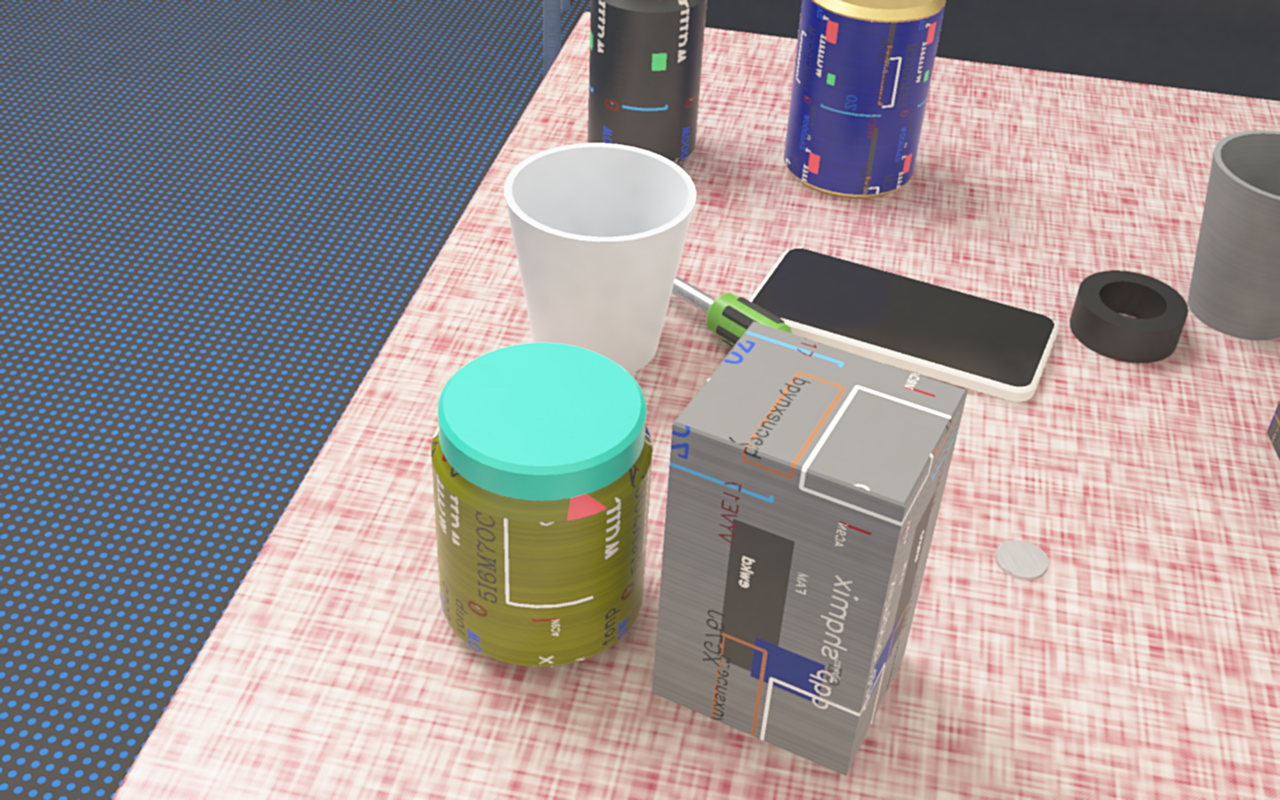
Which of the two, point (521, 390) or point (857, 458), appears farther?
point (521, 390)

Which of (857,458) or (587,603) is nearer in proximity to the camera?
(857,458)

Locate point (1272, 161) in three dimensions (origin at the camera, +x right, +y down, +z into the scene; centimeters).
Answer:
(31.0, -11.7, 69.1)

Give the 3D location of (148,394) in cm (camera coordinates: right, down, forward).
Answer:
(-59.4, -0.7, 170.3)

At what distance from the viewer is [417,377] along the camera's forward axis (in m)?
0.638

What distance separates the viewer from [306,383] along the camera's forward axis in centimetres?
173.3

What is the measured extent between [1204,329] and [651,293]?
28.5 cm

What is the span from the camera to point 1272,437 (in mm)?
626

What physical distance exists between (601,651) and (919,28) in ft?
1.259

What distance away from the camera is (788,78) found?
0.894 metres

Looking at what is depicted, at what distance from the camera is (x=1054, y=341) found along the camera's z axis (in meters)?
0.678

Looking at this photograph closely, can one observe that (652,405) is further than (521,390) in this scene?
Yes

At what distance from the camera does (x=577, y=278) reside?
599 millimetres

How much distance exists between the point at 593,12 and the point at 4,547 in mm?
1051

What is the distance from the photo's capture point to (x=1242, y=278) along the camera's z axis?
26.33 inches

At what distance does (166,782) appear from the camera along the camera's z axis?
0.464m

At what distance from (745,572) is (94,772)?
1.028 m
